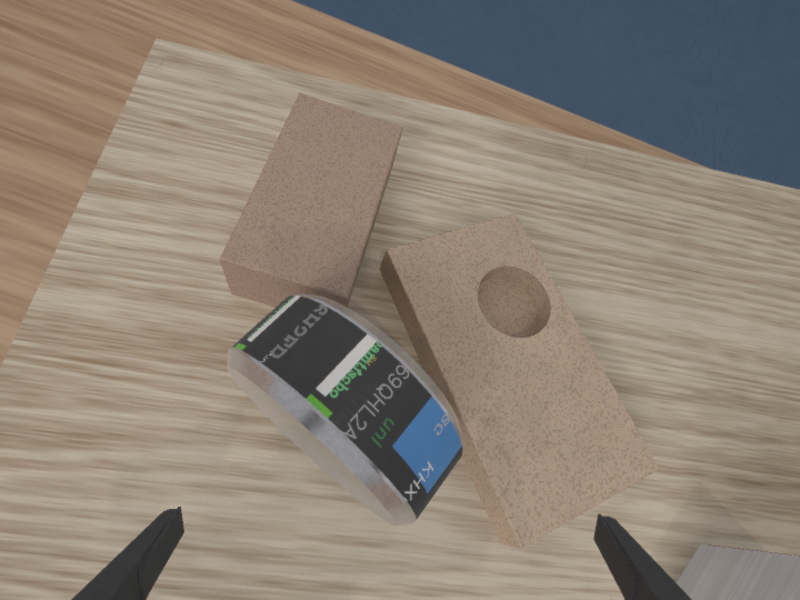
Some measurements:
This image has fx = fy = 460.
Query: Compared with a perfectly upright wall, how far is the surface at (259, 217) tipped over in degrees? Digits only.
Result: 90
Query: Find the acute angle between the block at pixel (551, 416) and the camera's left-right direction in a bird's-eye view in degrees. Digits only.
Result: 67
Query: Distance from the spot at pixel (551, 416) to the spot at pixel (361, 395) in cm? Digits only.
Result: 11
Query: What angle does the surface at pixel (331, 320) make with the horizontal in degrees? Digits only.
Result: 24
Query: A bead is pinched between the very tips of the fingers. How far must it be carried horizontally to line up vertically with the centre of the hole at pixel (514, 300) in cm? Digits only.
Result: 12
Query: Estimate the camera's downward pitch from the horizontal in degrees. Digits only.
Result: 64
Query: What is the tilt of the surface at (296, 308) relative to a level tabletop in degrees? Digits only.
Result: 46
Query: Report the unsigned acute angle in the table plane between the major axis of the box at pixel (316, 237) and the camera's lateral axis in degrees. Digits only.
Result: 76
